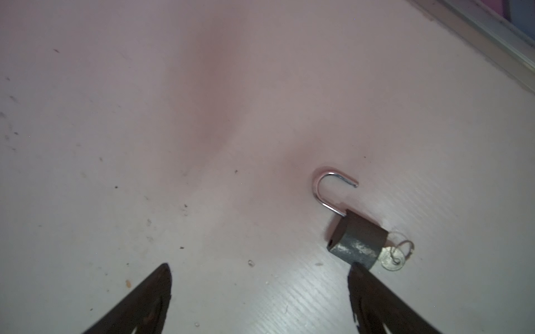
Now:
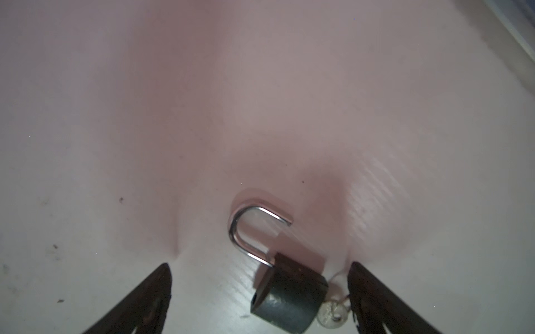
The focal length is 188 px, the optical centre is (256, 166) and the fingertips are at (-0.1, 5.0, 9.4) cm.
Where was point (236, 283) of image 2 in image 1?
[313, 235]
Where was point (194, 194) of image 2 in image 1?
[287, 166]
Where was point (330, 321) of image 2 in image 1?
[391, 264]
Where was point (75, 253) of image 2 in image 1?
[199, 210]
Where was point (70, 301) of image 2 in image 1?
[188, 249]
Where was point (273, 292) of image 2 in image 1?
[347, 232]
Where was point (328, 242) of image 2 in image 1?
[385, 202]
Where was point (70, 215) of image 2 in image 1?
[200, 182]
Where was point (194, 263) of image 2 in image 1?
[283, 218]
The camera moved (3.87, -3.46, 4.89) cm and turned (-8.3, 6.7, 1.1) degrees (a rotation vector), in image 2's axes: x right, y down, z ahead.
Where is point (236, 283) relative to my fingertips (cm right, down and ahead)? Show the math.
Same point in image 1: (313, 235)
Lens distortion: small
With the camera's turn undone = (313, 235) rotated by (8.3, -6.7, -1.1) degrees = (289, 203)
Parallax in y = 203 - 283 = -80 px
Pixels from centre = 203 - 166 = 37 px
Depth = (focal length * move down - pixels from centre * move ahead) / parallax = (188 * (-3.46) - 37 * 4.89) / (-80) = (-650.48 - 180.93) / (-80) = -831.41 / (-80) = 10.4 cm
Right of the camera ≈ -1.1 cm
Down from the camera ≈ 6.1 cm
From the fingertips = (right, down, depth) - fingertips = (-1.1, 6.1, 10.4) - (-0.1, 5.0, 9.4) = (-1.0, 1.1, 1.0) cm
Between the fingers? maybe
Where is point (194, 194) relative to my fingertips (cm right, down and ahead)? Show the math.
Same point in image 1: (287, 166)
Lens distortion: small
With the camera's turn undone = (287, 166) rotated by (8.3, -6.7, -1.1) degrees = (265, 138)
Parallax in x = 265 - 194 = 71 px
Pixels from centre = 265 - 256 = 9 px
Depth = (focal length * move right - pixels from centre * move ahead) / parallax = (188 * 3.87 - 9 * 4.89) / 71 = (727.56 - 44.01) / 71 = 683.55 / 71 = 9.6 cm
Right of the camera = (x - centre x) * depth / focal length = (194 - 256) * 9.6 / 188 = -3.2 cm
Down from the camera = (y - centre y) * depth / focal length = (194 - 166) * 9.6 / 188 = 1.4 cm
From the fingertips = (right, down, depth) - fingertips = (-3.2, 1.4, 9.6) - (-0.1, 5.0, 9.4) = (-3.1, -3.6, 0.2) cm
Between the fingers? no
